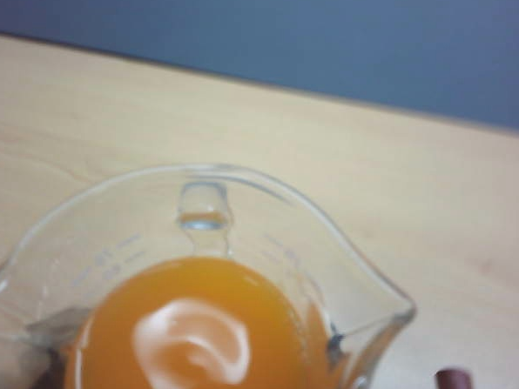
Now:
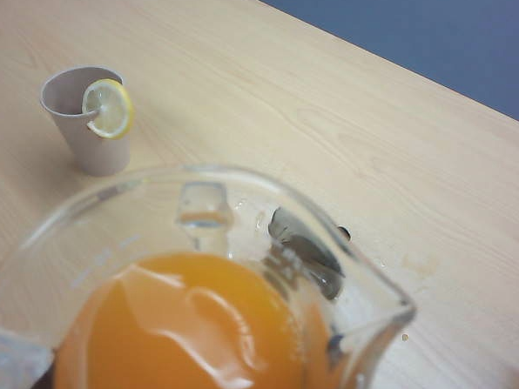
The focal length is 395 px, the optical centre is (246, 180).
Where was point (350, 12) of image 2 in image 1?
[125, 26]
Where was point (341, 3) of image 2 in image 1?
[111, 17]
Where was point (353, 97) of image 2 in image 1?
[152, 119]
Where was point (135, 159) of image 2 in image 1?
out of view
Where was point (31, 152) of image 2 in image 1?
out of view
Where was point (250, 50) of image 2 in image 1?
[13, 97]
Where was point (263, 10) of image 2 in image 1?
[29, 48]
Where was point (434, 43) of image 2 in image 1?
[222, 38]
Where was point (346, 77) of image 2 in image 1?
[140, 98]
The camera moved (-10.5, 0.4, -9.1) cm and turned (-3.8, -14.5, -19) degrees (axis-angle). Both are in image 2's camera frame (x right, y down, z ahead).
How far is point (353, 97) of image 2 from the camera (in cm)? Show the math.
Match in image 1: (152, 119)
Lens distortion: small
Without the rotation = (152, 119) rotated by (3.8, 14.5, 19) degrees = (280, 83)
Parallax in x = 280 - 353 = -73 px
Pixels from centre = 280 - 246 = 34 px
Depth = (focal length · move right - pixels from centre · move ahead) / parallax = (395 · (-10.5) - 34 · (-9.1)) / (-73) = (-4147.5 - (-309.4)) / (-73) = -3838.1 / (-73) = 52.6 cm
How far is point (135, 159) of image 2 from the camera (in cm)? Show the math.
Match in image 1: out of view, so can't triangulate
Depth ≈ 44.0 cm
